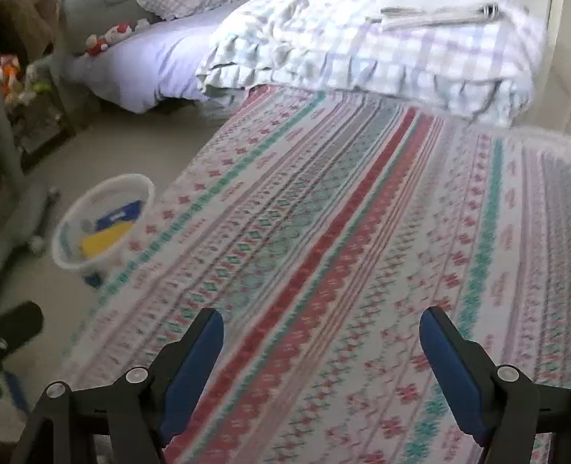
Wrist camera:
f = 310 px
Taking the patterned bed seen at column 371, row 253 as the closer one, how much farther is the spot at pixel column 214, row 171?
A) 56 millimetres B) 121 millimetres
B)
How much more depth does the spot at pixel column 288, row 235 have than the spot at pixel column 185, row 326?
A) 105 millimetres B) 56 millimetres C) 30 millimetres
B)
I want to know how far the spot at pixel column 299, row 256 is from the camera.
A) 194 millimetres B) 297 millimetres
B)
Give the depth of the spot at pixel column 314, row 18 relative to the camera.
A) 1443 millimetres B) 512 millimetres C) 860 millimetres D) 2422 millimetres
B)
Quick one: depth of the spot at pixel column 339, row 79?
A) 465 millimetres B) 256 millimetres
A)
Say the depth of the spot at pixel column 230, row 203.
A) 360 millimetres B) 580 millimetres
A)
